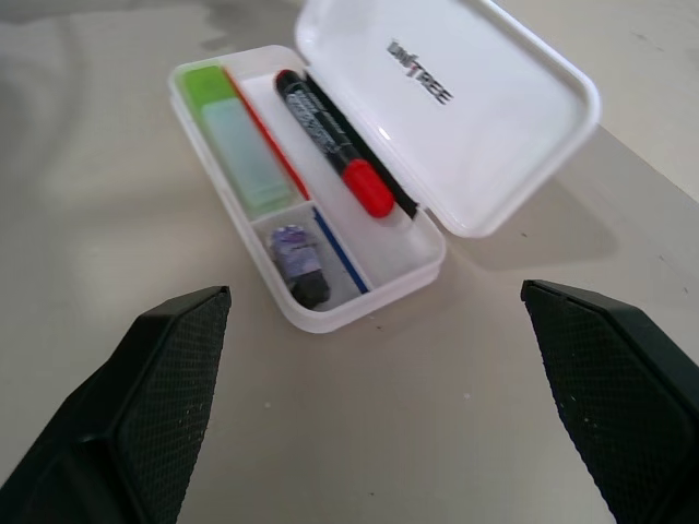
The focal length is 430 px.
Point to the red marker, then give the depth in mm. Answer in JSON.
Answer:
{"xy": [333, 143], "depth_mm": 250}

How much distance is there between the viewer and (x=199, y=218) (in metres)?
0.220

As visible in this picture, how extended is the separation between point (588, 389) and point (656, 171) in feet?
0.930

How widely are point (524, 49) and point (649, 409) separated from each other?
170 mm

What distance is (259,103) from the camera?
279 millimetres

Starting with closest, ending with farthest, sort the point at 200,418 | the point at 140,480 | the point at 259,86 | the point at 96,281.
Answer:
the point at 140,480 → the point at 200,418 → the point at 96,281 → the point at 259,86

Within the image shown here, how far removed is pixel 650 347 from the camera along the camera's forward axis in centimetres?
6.6

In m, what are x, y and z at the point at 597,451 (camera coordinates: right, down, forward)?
(0.044, 0.033, 0.073)

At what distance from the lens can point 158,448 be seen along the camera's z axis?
6.5cm

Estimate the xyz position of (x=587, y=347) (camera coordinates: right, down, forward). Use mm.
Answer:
(44, 15, 77)

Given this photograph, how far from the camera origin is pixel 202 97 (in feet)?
0.859

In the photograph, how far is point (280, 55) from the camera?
296mm

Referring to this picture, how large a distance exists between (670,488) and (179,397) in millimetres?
74

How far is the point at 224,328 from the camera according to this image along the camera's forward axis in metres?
0.101

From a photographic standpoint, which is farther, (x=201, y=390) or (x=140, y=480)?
(x=201, y=390)

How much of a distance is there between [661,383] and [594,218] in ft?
0.732

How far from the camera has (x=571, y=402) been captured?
0.268ft

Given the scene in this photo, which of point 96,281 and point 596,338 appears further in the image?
point 96,281

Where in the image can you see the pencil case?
(469, 120)
